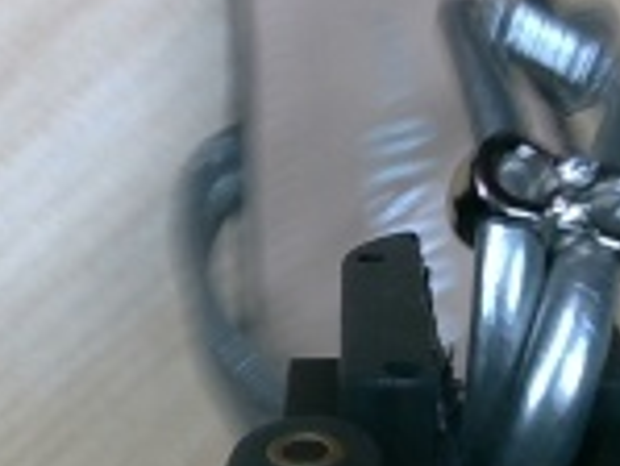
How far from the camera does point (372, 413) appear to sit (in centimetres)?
8.5

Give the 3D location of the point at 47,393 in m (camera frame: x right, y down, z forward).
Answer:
(-0.053, 0.033, 0.188)

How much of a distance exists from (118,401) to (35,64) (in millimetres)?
72

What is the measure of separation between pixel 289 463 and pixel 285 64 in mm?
108

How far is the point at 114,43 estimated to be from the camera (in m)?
0.20

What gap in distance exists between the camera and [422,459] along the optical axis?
0.08m

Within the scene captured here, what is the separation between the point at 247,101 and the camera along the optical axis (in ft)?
0.58

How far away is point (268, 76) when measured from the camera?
0.564 ft

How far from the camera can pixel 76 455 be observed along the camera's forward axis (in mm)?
186

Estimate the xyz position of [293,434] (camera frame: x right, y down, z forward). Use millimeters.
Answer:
(-1, 18, 80)

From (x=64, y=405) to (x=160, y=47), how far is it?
7.6 cm

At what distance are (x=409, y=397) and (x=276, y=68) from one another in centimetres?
10.0

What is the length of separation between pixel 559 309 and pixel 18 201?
0.14m

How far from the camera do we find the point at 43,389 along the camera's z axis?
7.42 inches

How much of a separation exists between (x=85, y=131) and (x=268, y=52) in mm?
46

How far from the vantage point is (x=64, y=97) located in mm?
196

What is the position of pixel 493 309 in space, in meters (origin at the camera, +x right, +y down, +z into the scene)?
(0.019, 0.008, 0.090)

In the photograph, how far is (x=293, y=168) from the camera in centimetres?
16.6
